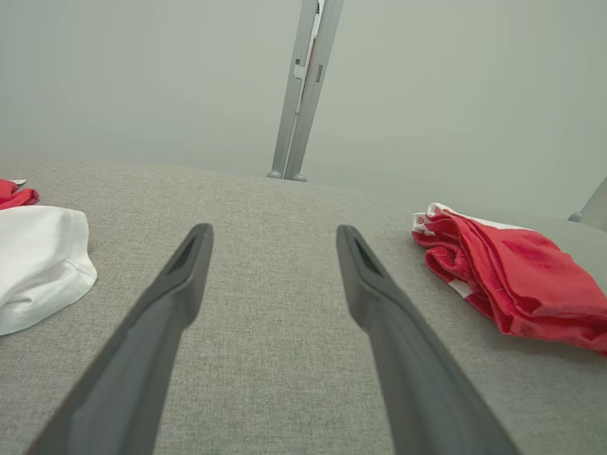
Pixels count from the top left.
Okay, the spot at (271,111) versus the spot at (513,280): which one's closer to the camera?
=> the spot at (513,280)
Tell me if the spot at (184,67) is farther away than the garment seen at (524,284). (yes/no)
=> yes
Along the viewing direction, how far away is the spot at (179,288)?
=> 7.3cm
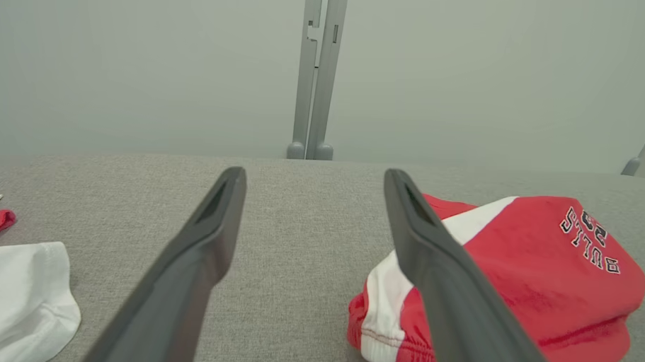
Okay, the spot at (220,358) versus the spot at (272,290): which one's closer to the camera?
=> the spot at (220,358)
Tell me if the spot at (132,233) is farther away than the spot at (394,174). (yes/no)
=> yes
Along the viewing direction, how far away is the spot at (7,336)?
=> 18.2cm
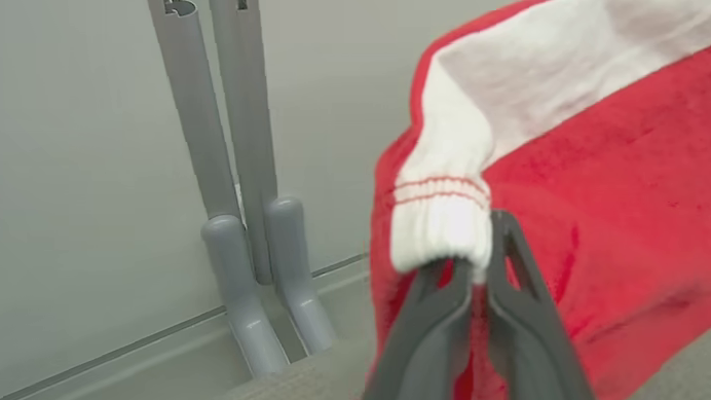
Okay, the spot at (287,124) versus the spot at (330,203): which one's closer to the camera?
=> the spot at (287,124)
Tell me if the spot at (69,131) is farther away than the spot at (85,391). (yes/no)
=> no
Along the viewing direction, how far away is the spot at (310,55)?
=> 48.5cm
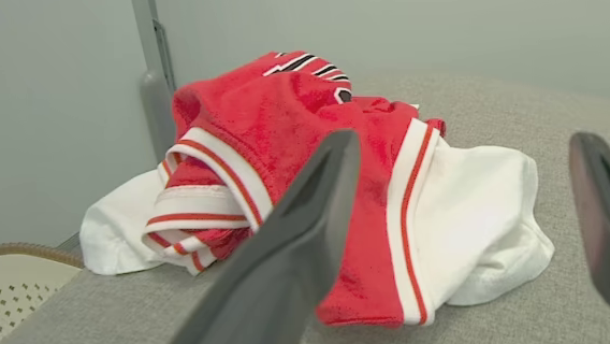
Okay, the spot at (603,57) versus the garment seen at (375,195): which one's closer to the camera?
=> the garment seen at (375,195)
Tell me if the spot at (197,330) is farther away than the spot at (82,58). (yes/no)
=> no
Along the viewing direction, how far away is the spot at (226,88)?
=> 31.3cm
